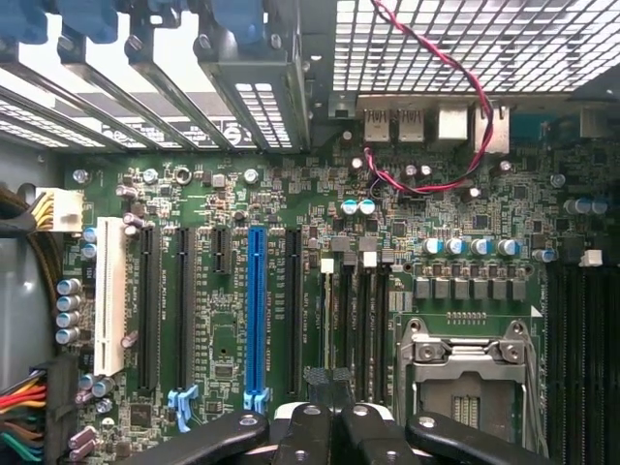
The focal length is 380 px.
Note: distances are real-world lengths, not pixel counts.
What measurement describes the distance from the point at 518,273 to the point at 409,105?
4.43 inches

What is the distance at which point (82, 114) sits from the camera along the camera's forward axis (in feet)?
0.527

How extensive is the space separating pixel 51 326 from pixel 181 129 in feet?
0.479

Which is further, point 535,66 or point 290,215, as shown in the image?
point 290,215

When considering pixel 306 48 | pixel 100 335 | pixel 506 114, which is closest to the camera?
pixel 306 48

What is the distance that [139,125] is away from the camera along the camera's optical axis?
0.175 meters

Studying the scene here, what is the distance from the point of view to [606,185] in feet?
0.701

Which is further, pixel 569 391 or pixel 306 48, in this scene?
pixel 569 391

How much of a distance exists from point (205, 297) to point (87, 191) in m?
0.095

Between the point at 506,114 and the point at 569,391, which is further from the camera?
the point at 569,391

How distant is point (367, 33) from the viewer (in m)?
0.130

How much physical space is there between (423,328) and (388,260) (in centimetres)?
4.9

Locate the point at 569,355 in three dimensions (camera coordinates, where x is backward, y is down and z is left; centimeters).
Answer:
(-21.0, 6.6, -14.5)

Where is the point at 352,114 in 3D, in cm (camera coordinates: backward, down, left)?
(-19.5, -6.2, -2.2)

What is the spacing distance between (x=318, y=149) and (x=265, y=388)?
0.140 metres

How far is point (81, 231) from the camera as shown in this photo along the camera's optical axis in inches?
8.79

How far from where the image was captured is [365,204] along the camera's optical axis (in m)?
0.209

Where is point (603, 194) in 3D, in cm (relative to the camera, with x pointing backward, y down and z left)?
(-21.4, -2.4, -16.6)

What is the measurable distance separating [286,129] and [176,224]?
93mm

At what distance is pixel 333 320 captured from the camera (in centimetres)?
21.6

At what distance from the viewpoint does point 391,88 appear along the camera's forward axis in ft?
0.587

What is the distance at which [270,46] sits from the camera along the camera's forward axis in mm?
109

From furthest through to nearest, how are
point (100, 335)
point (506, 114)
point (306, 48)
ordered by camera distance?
point (100, 335), point (506, 114), point (306, 48)
